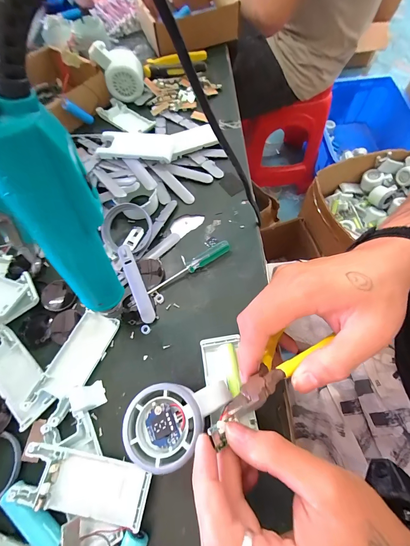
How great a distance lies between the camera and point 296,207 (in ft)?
4.237

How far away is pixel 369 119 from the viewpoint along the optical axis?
1.402 metres

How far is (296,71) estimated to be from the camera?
0.787 m

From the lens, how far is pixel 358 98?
1.316 m

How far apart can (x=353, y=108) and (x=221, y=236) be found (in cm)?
152.1

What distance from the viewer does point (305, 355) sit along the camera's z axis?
191 mm

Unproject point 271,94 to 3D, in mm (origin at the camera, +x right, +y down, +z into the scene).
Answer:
(227, -611, 895)

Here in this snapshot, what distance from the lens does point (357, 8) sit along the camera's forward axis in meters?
0.656

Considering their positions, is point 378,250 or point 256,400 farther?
point 378,250

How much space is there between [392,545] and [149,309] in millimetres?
239

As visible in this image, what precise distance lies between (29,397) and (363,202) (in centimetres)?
97.6

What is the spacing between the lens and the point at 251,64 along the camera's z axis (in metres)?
0.824

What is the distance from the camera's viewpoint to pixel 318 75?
78.5 cm

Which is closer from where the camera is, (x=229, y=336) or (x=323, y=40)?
(x=229, y=336)

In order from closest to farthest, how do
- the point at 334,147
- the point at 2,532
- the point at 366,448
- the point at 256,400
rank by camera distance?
1. the point at 256,400
2. the point at 2,532
3. the point at 366,448
4. the point at 334,147

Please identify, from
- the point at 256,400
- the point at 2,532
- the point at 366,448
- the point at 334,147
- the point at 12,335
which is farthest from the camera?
the point at 334,147

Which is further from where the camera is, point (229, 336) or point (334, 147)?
point (334, 147)

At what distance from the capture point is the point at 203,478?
6.02 inches

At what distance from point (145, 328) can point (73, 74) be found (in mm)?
415

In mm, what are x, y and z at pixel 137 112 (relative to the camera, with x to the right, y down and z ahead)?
(-111, -262, 427)

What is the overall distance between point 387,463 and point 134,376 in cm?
22.8

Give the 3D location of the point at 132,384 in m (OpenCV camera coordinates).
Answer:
(-0.071, 0.109, 0.257)

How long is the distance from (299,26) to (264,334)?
0.932m
